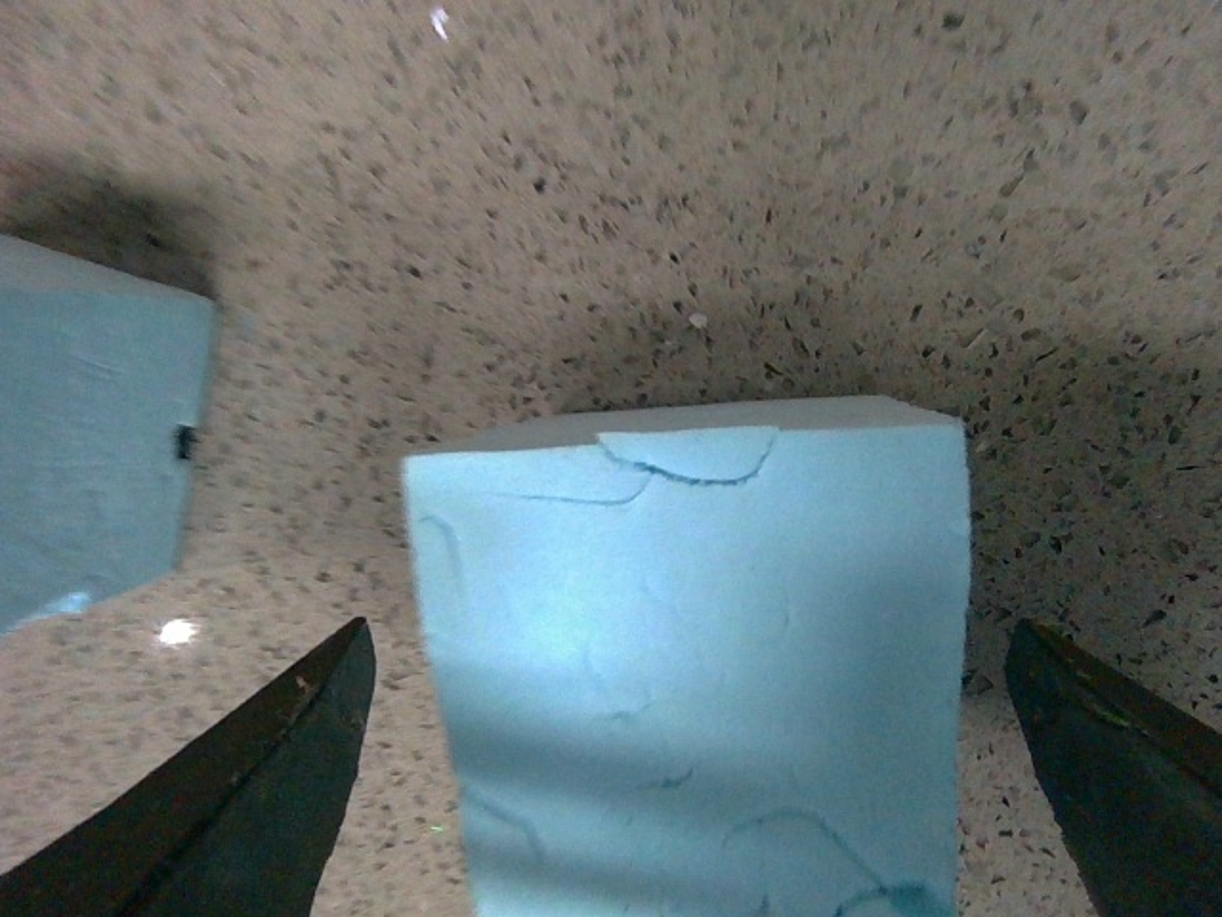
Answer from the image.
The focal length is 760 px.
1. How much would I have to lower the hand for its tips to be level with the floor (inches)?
1.6 inches.
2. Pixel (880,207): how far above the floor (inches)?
0.0 inches.
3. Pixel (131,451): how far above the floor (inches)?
0.7 inches.
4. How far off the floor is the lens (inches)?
5.3 inches.
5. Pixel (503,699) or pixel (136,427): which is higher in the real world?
Pixel (503,699).
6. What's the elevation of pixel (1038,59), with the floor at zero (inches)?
0.0 inches.
